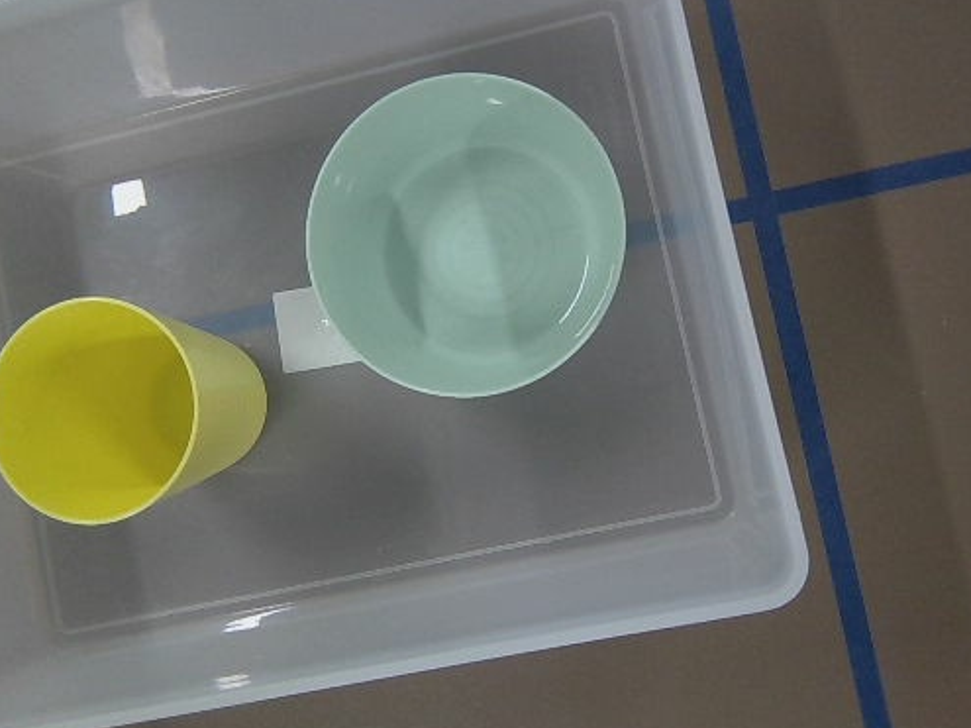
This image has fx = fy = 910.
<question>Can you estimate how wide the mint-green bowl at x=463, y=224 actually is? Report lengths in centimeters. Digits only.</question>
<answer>12.0</answer>
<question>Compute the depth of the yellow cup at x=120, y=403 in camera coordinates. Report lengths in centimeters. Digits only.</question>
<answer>36.5</answer>
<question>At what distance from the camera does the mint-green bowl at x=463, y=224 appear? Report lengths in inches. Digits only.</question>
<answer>15.0</answer>
